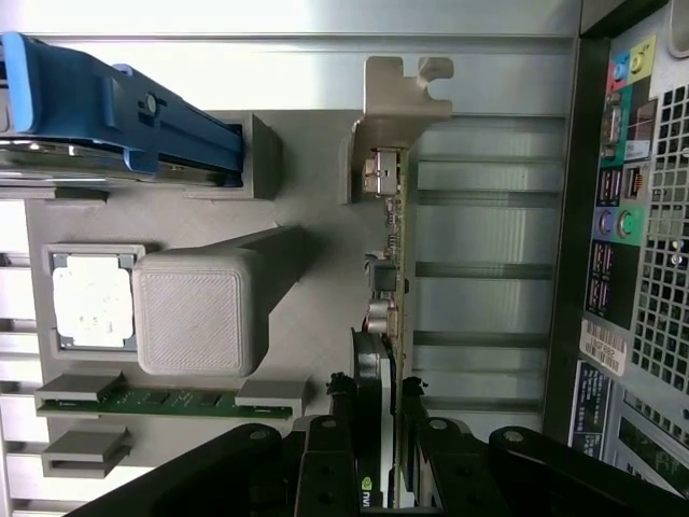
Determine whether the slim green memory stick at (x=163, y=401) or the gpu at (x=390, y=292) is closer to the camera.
The gpu
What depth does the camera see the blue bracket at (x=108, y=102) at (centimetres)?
8.5 centimeters
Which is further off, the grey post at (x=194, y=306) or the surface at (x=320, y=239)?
The surface at (x=320, y=239)
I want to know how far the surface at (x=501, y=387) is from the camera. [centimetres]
24.4 centimeters
